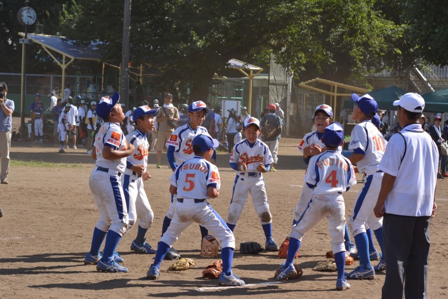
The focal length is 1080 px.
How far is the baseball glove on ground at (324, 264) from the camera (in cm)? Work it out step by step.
Edges: (312, 269), (336, 269)
Real span ≈ 30.3 cm
Span in the image = 336 − 312 = 24 px
Depth = focal length × real span ÷ span in the image = 1080 × 30.3 ÷ 24 = 1363.5 cm
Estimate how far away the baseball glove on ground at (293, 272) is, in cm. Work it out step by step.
Edges: (275, 272), (302, 272)
Real span ≈ 32.6 cm
Span in the image = 302 − 275 = 27 px
Depth = focal length × real span ÷ span in the image = 1080 × 32.6 ÷ 27 = 1304.0 cm
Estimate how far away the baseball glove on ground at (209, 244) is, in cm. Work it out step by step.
Edges: (209, 234), (209, 257)
Real span ≈ 31.4 cm
Span in the image = 257 − 234 = 23 px
Depth = focal length × real span ÷ span in the image = 1080 × 31.4 ÷ 23 = 1474.4 cm
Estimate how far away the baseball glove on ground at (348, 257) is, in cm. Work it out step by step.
Edges: (326, 252), (353, 261)
Real span ≈ 38.6 cm
Span in the image = √((353 − 326)² + (261 − 252)²) = 28 px
Depth = focal length × real span ÷ span in the image = 1080 × 38.6 ÷ 28 = 1488.9 cm
